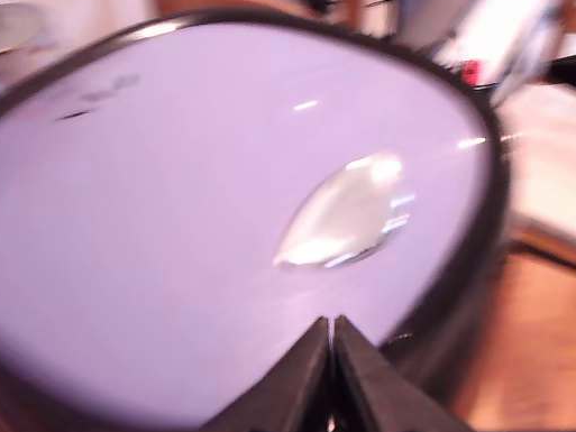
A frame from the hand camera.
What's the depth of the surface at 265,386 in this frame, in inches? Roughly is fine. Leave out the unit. 4
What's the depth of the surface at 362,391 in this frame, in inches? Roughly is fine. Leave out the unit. 4
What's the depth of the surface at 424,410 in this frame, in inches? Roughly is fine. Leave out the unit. 3
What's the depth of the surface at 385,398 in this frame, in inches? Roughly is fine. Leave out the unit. 3
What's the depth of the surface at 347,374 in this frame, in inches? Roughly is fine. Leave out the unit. 4
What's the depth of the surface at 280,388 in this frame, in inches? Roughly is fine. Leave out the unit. 4
